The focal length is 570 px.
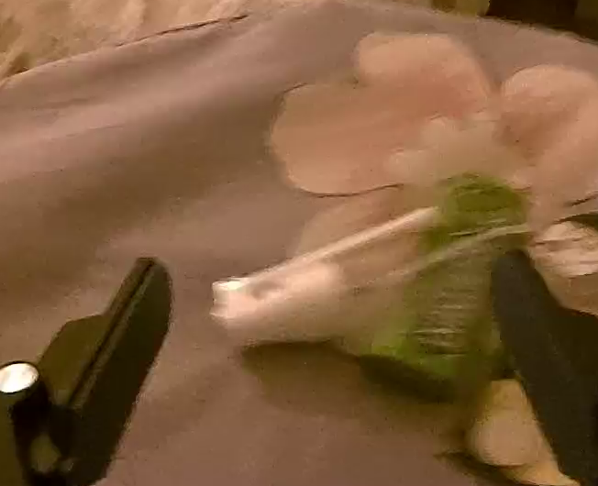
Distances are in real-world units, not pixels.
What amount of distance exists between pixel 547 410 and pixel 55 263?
0.528ft

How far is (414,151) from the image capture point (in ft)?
0.725

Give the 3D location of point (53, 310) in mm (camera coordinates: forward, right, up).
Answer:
(177, -81, -25)

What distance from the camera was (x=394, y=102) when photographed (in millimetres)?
235

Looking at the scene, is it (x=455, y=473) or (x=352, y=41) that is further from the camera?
(x=352, y=41)

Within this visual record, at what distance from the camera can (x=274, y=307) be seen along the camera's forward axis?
17.5 centimetres

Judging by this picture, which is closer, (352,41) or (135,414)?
(135,414)

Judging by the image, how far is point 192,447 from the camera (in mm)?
159

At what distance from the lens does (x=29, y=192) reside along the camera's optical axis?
0.637 feet

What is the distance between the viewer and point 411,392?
0.560 ft

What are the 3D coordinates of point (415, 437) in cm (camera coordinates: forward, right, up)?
(16.2, 3.4, -6.0)

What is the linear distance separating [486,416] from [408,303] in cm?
4.4

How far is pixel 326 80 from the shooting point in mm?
238

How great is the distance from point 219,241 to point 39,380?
0.400ft

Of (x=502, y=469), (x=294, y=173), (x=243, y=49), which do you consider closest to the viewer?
(x=502, y=469)

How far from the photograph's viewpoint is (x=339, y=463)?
158mm

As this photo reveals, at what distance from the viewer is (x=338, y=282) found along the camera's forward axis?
17.7 cm

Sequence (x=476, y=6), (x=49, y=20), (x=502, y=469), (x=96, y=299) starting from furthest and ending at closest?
(x=476, y=6) > (x=49, y=20) > (x=96, y=299) > (x=502, y=469)

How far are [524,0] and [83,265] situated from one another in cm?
133.3

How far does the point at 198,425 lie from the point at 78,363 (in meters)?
0.086

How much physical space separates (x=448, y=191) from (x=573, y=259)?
0.169 feet

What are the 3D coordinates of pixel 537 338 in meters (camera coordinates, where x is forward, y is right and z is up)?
(0.091, 0.040, -0.018)

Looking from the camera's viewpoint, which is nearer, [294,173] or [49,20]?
[294,173]
